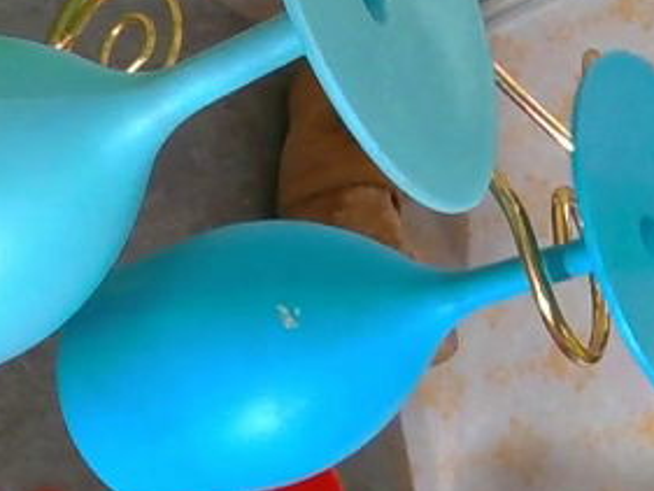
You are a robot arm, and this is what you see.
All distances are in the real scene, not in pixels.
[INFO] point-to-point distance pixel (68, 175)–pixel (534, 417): 73.0 cm
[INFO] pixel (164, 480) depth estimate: 25.9 cm
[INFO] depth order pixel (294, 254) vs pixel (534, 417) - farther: Pixel (534, 417)
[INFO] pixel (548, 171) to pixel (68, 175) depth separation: 70.8 cm
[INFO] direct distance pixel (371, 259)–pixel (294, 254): 2.0 cm
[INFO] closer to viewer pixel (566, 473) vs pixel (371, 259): Pixel (371, 259)
